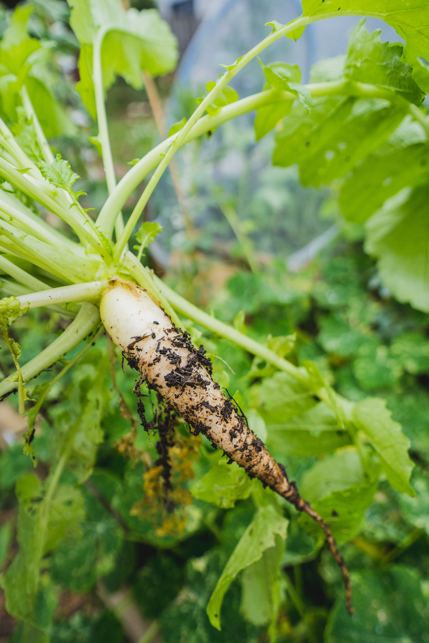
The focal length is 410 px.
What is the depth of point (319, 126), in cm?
26.5
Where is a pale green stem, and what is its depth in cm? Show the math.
Position in the image: (215, 123)
Opposite edges: (99, 215), (387, 89)
Apparent size = sqrt((387 - 99)^2 + (215 - 89)^2) = 314 px
True size: about 17.6 cm
Distance from the camera = focal length * true size / apparent size = 410 * 17.6 / 314 = 23.0 cm
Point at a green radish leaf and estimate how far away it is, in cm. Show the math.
Position in the image: (334, 136)
Opposite edges: (273, 161), (403, 109)
Apparent size = sqrt((403 - 273)^2 + (161 - 109)^2) = 140 px
True size: about 9.3 cm
Distance from the camera = focal length * true size / apparent size = 410 * 9.3 / 140 = 27.2 cm
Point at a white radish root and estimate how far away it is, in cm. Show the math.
Position in the image: (195, 390)
Opposite edges: (107, 287), (349, 611)
Apparent size = sqrt((349 - 107)^2 + (611 - 287)^2) = 404 px
True size: about 21.1 cm
Distance from the camera = focal length * true size / apparent size = 410 * 21.1 / 404 = 21.4 cm
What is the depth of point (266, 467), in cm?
22.7
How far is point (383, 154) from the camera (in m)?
0.299
